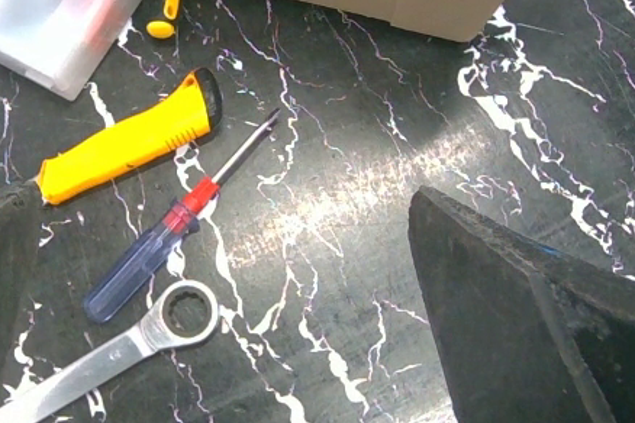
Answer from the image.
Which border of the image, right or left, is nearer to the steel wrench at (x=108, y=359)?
Left
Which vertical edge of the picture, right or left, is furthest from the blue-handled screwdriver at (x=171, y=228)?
Right
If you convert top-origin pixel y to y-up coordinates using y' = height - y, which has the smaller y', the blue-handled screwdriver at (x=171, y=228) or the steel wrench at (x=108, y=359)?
The steel wrench
